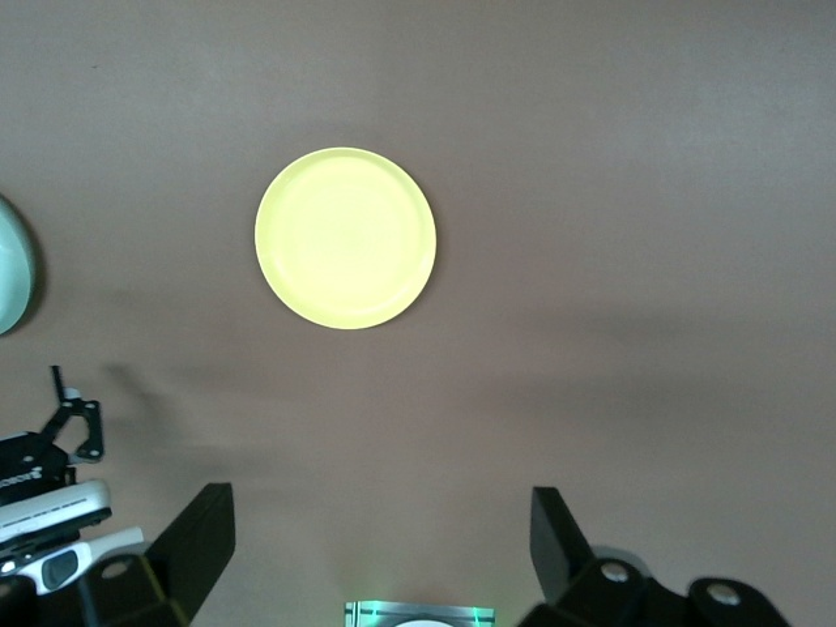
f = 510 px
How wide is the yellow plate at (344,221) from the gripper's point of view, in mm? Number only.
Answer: 187
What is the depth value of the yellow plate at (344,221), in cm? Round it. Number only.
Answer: 53
